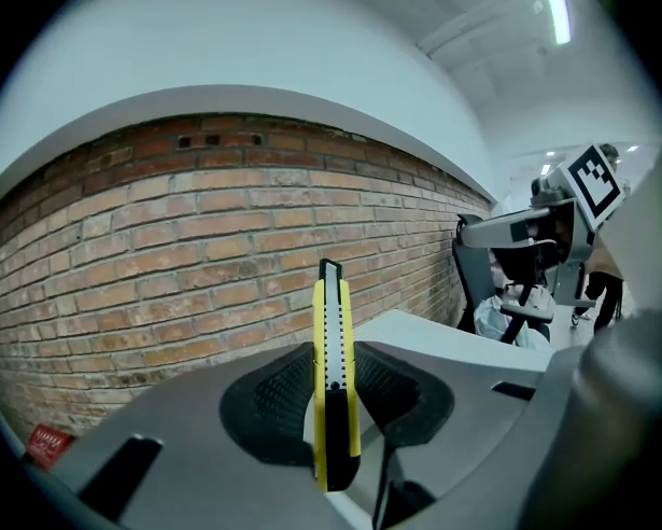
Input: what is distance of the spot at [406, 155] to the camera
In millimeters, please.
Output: 646 millimetres.
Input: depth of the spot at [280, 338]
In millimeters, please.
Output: 416 millimetres.
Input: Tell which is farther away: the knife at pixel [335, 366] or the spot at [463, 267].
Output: The spot at [463, 267].
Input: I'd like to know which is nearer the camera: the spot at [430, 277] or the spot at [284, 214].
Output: The spot at [284, 214].
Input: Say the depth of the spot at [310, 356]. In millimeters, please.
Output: 92 millimetres.
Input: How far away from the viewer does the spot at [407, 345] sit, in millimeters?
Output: 400 millimetres.
